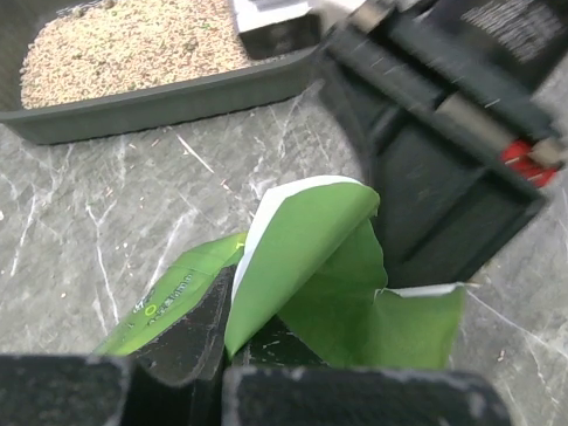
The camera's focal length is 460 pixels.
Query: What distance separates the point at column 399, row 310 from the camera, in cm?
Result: 14.9 centimetres
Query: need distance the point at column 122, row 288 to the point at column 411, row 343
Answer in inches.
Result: 11.1 inches
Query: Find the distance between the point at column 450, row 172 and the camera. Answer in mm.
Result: 177 millimetres
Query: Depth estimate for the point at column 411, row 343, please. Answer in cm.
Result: 14.6 centimetres
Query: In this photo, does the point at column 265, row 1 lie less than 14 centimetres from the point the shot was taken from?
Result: no
